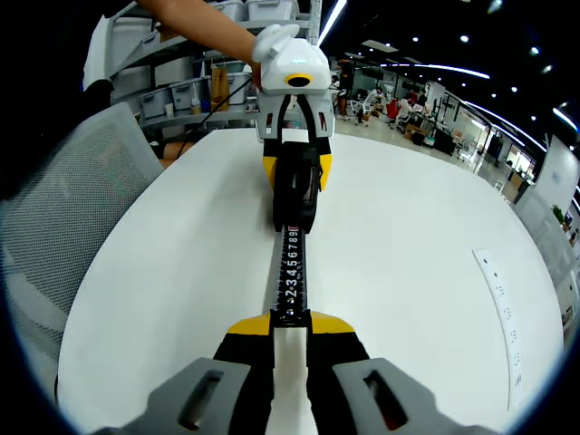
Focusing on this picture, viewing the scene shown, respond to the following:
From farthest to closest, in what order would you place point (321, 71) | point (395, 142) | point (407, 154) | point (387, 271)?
point (395, 142), point (407, 154), point (387, 271), point (321, 71)

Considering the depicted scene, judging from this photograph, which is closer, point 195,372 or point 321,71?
point 195,372

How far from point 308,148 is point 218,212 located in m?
0.14

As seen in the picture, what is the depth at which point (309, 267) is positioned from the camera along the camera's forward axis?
0.19m

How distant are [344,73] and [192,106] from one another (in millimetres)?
4104

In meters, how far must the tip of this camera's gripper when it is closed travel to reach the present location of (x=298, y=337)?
0.03

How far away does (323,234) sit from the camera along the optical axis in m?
0.22

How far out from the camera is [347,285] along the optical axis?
174 millimetres

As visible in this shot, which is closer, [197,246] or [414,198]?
[197,246]

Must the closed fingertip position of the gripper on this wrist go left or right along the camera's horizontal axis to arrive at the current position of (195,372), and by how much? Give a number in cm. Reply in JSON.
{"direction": "left", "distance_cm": 3.8}

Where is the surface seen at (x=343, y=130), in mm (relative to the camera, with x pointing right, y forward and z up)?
(890, 3090, 1689)

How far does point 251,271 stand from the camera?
0.18 m

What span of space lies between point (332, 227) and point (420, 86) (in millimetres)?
6359

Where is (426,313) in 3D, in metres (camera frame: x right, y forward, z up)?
(0.137, 0.148, -0.092)

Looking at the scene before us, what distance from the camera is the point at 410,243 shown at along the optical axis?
0.22 m

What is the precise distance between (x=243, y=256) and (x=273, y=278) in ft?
0.13

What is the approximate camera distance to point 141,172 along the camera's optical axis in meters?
0.28

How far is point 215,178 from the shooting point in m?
0.30

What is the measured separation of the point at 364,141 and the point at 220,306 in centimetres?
55.2

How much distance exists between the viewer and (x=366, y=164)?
0.38 m

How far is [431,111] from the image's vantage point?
11.006 feet

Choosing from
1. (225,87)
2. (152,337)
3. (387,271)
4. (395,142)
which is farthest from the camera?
(395,142)

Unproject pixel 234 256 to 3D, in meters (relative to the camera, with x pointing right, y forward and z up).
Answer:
(-0.061, 0.189, -0.033)

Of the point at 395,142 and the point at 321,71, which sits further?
the point at 395,142

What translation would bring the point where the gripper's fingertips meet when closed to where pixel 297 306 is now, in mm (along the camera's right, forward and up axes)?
(-1, -5, 7)

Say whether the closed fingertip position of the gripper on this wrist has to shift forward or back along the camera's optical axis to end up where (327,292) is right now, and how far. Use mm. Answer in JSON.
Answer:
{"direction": "forward", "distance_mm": 42}

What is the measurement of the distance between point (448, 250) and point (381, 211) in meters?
0.12
